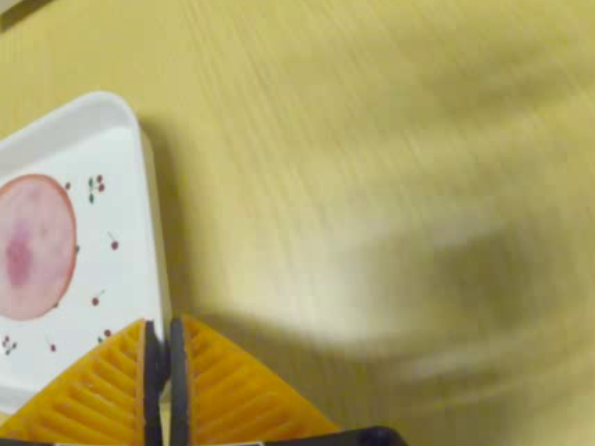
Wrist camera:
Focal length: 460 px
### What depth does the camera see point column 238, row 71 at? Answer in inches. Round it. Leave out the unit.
8

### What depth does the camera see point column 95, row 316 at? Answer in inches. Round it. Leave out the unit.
7

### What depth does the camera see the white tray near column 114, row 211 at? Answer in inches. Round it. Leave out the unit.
7

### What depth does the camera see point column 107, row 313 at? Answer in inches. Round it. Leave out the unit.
7

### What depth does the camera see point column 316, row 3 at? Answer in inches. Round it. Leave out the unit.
8

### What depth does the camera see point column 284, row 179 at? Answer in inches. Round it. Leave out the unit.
7

